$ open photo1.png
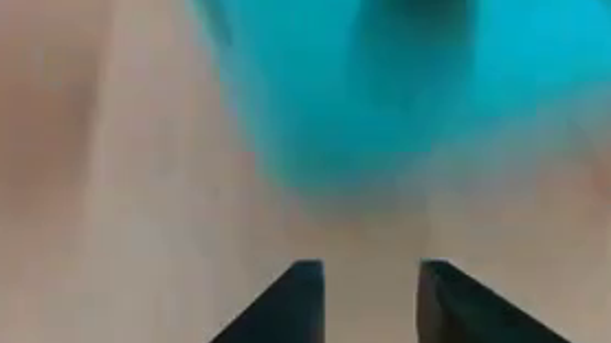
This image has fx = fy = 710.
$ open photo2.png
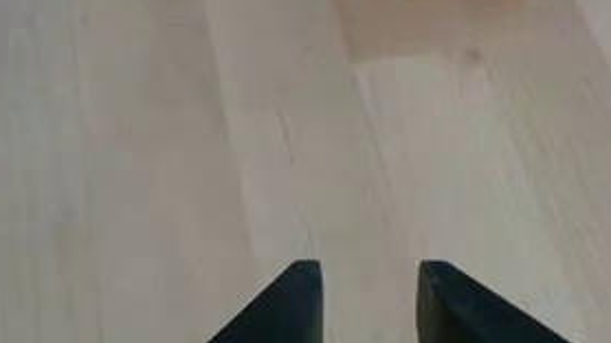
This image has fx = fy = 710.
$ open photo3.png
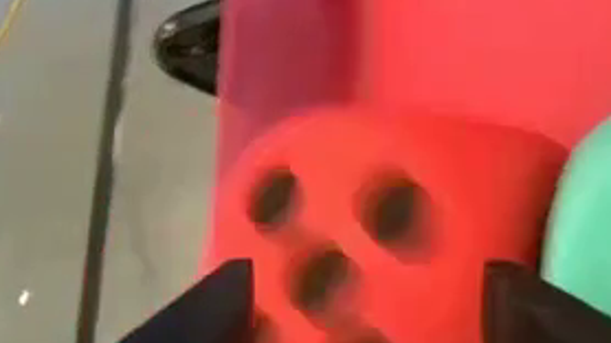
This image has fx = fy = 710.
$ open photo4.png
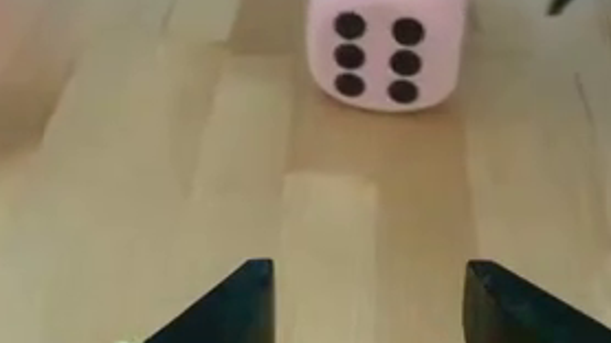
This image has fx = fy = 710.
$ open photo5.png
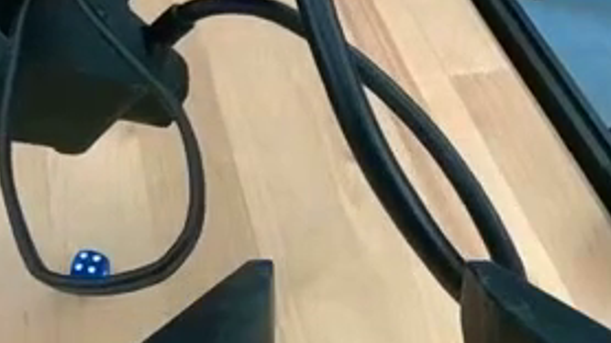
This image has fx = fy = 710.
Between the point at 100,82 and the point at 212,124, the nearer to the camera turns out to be the point at 100,82.
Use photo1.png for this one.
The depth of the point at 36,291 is 186 mm.
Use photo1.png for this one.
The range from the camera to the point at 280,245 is 197 mm.
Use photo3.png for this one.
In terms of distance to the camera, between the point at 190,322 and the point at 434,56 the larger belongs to the point at 434,56.
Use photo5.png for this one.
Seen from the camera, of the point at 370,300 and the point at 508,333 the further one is the point at 370,300.
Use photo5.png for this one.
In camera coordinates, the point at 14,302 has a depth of 323 mm.
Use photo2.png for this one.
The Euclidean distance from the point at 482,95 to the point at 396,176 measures 45 mm.
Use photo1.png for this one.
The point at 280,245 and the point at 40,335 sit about 66 mm from each other.
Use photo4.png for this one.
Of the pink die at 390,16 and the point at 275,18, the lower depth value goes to the pink die at 390,16.
